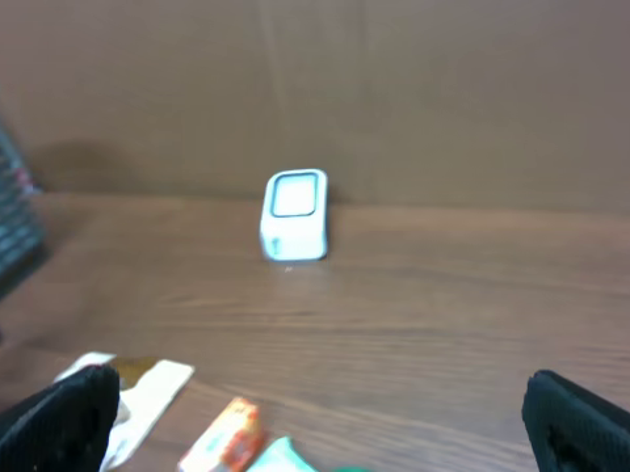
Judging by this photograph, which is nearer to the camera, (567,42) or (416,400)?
(416,400)

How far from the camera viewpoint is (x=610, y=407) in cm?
7.2

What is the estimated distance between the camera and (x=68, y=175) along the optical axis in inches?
37.11

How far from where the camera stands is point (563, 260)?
1.778 feet

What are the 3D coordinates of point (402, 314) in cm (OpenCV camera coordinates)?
(10.6, 9.5, 51.6)

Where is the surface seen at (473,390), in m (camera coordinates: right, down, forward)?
(0.159, 0.155, 0.423)

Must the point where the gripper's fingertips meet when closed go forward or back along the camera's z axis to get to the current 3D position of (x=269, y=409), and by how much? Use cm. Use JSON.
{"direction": "forward", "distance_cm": 34.9}

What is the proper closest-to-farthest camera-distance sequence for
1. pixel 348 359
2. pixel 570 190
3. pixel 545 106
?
pixel 348 359 → pixel 545 106 → pixel 570 190

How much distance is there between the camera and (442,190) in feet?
2.178

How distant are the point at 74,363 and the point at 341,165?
1.549 ft

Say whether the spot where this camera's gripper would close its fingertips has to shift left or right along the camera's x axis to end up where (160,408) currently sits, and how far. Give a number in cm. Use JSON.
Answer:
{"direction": "left", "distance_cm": 16.6}

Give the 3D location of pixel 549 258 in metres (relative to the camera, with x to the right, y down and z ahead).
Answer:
(0.306, 0.030, 0.548)

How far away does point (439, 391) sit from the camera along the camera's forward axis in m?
0.428

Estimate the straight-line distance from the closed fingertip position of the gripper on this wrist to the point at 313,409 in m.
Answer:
0.369

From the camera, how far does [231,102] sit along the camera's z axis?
696mm

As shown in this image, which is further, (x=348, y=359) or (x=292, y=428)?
(x=348, y=359)

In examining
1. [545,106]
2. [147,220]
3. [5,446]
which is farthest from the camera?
[147,220]

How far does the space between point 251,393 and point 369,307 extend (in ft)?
0.576

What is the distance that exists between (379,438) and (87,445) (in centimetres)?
36.4

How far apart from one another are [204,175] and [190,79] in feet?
0.595

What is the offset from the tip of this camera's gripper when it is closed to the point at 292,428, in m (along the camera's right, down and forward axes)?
(-0.024, 0.157, 0.328)

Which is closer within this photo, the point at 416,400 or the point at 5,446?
the point at 5,446

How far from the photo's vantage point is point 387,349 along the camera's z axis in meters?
0.479

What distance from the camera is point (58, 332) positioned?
1.943ft

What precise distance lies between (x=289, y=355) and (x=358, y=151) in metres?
0.340

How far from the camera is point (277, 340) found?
0.516m

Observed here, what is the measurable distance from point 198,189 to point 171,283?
0.259m
